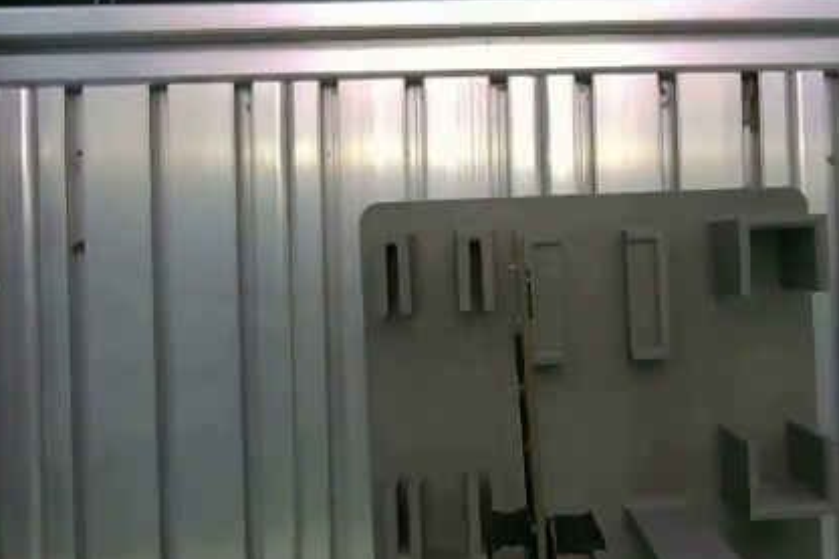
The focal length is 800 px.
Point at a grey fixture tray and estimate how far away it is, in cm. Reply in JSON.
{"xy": [674, 356], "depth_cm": 36.6}
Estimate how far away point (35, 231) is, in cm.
37.1
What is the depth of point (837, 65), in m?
0.379
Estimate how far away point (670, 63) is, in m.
0.376
